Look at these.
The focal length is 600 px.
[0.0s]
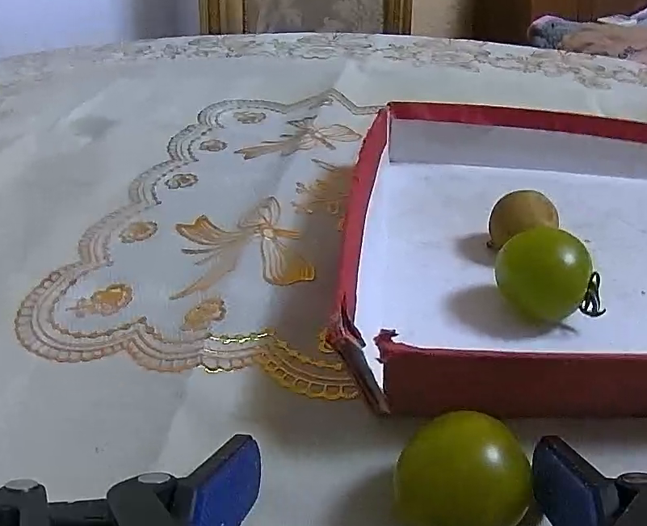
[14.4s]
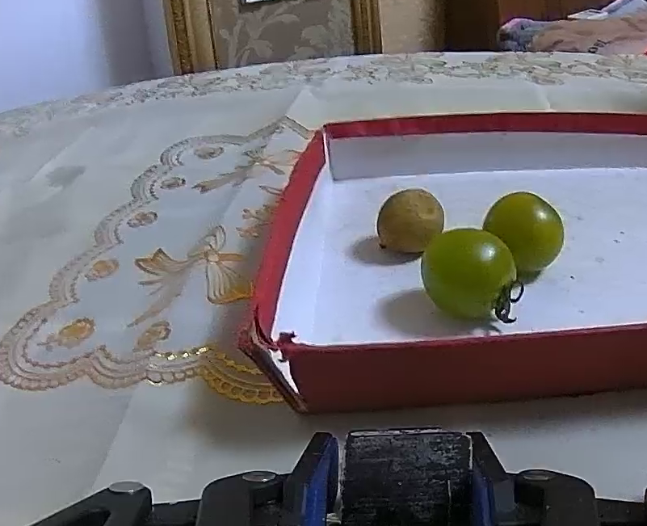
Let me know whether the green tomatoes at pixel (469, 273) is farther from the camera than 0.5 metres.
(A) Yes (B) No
(B) No
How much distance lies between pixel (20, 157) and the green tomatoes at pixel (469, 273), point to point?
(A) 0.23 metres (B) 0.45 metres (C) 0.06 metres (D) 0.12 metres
(B) 0.45 metres
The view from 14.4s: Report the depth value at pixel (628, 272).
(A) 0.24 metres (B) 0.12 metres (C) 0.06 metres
(A) 0.24 metres
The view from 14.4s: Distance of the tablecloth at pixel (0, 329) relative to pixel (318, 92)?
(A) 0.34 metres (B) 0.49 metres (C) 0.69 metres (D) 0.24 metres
(A) 0.34 metres
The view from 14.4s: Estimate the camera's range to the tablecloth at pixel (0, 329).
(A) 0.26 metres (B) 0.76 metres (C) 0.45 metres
(A) 0.26 metres
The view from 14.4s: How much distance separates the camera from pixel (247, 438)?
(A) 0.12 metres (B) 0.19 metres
(B) 0.19 metres
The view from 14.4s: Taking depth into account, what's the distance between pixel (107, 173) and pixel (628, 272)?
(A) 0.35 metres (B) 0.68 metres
(A) 0.35 metres
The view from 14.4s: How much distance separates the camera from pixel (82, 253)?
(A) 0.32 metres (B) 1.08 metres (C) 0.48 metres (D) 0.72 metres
(A) 0.32 metres
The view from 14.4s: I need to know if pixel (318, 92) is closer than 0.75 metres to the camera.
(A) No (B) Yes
(B) Yes
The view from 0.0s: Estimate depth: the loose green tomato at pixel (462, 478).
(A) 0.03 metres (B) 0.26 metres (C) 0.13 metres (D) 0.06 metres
(C) 0.13 metres
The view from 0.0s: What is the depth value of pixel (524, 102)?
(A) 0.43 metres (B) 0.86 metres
(A) 0.43 metres
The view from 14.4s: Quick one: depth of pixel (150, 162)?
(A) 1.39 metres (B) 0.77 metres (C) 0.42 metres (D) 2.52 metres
(C) 0.42 metres
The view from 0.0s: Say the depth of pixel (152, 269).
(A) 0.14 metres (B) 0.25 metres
(B) 0.25 metres
